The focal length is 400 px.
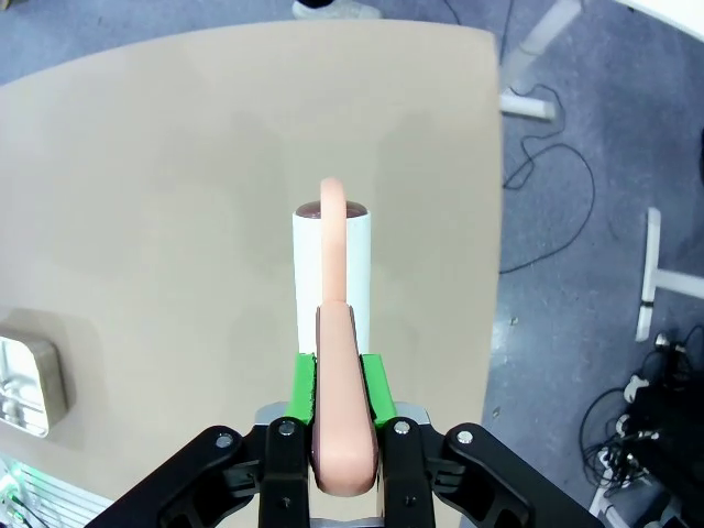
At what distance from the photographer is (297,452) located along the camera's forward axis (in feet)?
0.307

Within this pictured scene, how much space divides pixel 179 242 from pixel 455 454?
0.363 metres

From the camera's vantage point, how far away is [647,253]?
113.2cm

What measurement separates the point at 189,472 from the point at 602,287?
4.546ft

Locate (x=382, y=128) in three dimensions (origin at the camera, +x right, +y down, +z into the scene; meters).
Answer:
(0.027, -0.136, 0.364)

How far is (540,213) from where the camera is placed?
3.762 ft

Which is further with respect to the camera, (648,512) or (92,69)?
(648,512)

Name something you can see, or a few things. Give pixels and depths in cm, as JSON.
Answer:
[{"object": "tabletop", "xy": [166, 165], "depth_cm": 37.5}, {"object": "white roller", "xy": [309, 275], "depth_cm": 20.3}]

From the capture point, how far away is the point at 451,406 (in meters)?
0.394

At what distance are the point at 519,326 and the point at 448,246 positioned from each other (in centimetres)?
94.0

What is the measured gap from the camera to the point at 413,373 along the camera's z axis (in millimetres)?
390

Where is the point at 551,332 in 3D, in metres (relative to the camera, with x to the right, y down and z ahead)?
(0.643, 0.201, 1.183)

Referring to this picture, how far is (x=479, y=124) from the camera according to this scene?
35.9cm

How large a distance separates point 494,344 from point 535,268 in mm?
271

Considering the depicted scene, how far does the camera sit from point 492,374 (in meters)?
1.203

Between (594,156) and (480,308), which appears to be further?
(594,156)

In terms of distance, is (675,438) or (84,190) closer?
(84,190)

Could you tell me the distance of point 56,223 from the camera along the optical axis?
38.7 centimetres
